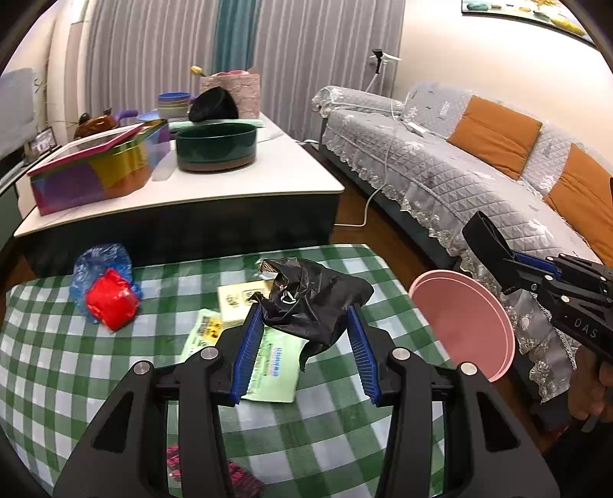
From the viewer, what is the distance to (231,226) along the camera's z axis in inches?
11.84

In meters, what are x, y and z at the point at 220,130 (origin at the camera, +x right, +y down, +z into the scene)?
(-0.161, -0.222, 0.377)

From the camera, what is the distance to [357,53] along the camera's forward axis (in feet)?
5.223

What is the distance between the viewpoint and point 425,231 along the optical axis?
0.804 meters

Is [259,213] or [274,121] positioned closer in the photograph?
[259,213]

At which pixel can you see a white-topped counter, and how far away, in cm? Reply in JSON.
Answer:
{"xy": [192, 188], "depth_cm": 28.0}

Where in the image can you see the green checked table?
(58, 368)

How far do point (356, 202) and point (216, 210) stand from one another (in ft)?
3.308

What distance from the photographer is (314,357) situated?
0.750ft

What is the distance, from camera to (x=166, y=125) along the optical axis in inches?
14.23

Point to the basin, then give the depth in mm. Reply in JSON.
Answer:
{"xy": [460, 318], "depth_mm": 432}

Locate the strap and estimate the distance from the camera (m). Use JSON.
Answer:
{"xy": [483, 234], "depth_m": 0.146}

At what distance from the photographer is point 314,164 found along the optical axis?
394 millimetres

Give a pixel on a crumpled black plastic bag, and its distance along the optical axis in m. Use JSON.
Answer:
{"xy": [314, 299], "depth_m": 0.112}

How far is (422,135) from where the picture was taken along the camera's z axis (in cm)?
103.1

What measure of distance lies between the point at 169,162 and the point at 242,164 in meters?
0.138

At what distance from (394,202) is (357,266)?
72.3 centimetres

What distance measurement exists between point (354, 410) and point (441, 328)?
0.400 metres

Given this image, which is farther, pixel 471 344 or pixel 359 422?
pixel 471 344

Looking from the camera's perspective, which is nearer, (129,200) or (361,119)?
(129,200)

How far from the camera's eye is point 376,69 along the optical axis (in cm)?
158.5

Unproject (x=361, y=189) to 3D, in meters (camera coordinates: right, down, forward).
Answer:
(0.318, -0.355, 1.330)
